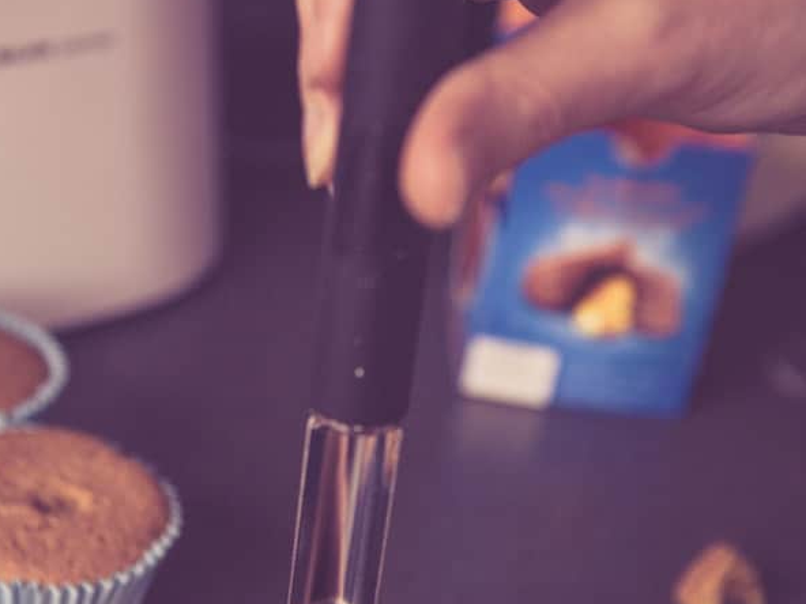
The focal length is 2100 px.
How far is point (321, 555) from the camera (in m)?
0.430
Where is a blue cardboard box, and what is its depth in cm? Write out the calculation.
Location: (602, 270)
Endpoints: (490, 399), (719, 135)
Apparent size = √((719 − 490)² + (399 − 135)²) = 349 px
Actual size ≈ 10.6 cm
Depth = focal length × actual size / apparent size = 2100 × 10.6 / 349 = 63.8 cm
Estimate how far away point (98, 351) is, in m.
0.662
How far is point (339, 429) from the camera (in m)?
0.405
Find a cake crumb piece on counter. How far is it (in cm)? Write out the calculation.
Location: (719, 585)
Endpoints: (673, 588), (761, 584)
Apparent size = √((761 − 673)² + (588 − 584)²) = 88 px
Actual size ≈ 2.4 cm
Depth = focal length × actual size / apparent size = 2100 × 2.4 / 88 = 57.3 cm
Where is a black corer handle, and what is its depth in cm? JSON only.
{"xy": [373, 148], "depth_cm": 38.4}
